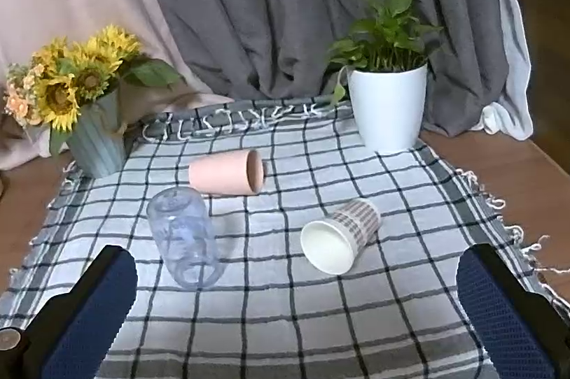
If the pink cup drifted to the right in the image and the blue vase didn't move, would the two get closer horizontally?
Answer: No.
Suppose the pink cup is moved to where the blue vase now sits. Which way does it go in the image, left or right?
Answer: Left.
